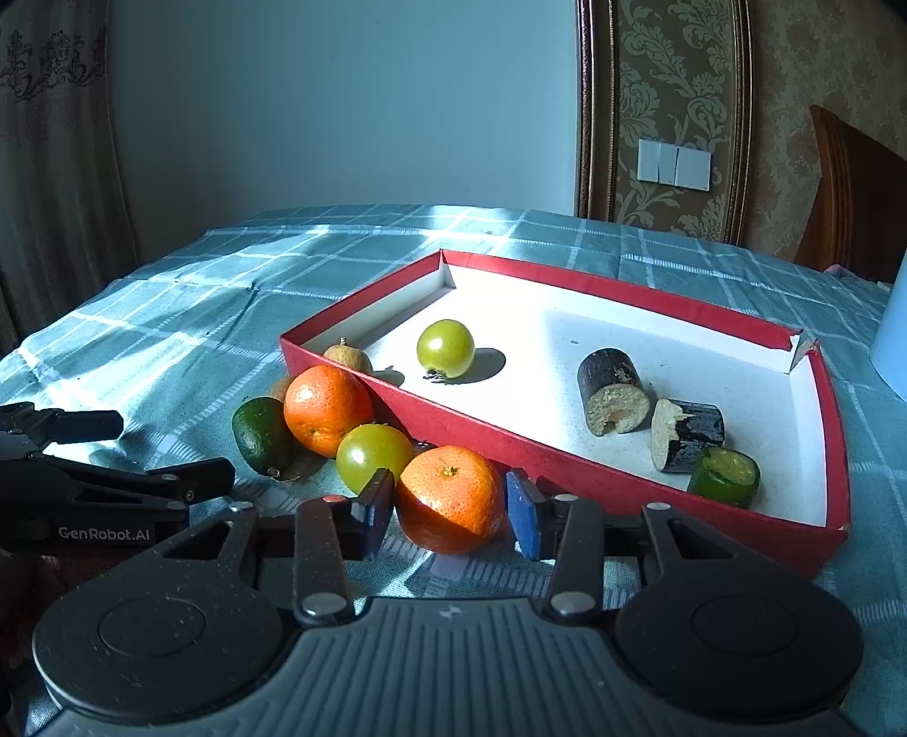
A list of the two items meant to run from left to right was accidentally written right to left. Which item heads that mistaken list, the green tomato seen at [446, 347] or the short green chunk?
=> the short green chunk
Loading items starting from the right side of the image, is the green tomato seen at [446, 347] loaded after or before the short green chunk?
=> after
